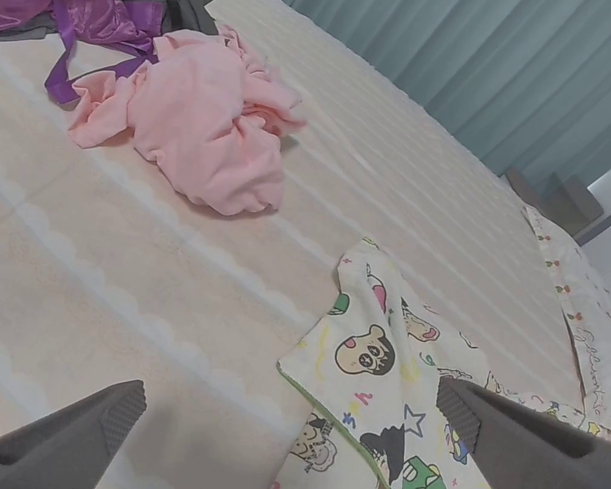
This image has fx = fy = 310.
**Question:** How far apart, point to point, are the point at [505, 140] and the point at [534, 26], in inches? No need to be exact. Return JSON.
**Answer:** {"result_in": 21}

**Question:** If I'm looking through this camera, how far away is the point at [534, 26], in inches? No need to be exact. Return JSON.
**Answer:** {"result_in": 37}

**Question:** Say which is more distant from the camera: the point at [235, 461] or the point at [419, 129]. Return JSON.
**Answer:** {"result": "point at [419, 129]"}

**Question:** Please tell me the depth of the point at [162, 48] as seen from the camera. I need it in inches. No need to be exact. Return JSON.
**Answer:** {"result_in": 11}

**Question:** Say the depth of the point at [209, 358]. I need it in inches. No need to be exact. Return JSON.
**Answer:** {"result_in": 7}

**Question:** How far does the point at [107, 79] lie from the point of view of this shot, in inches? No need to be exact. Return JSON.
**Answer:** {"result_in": 9}

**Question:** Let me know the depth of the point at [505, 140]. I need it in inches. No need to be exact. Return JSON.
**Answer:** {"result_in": 51}

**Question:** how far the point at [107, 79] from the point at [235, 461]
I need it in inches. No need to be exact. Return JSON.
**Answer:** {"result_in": 12}

